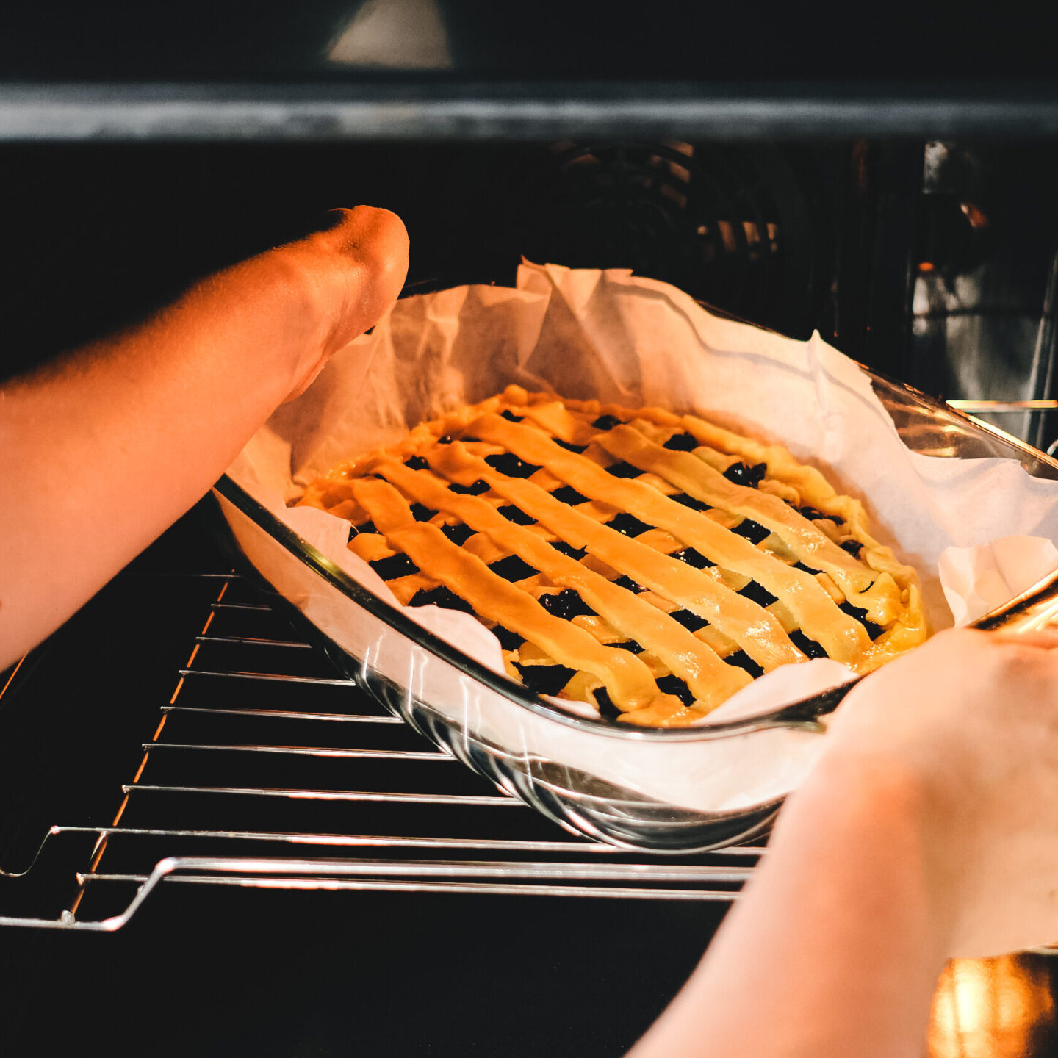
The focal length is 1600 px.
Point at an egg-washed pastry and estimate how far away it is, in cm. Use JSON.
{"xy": [626, 550], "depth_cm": 53.5}
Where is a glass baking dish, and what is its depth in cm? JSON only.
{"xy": [637, 759], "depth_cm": 40.4}
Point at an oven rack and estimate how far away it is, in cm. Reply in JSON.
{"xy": [378, 810], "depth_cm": 54.8}
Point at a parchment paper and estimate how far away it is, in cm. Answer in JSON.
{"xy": [696, 377], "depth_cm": 59.9}
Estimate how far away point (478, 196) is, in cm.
56.3
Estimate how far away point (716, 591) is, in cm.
51.6
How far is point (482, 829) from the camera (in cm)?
53.8
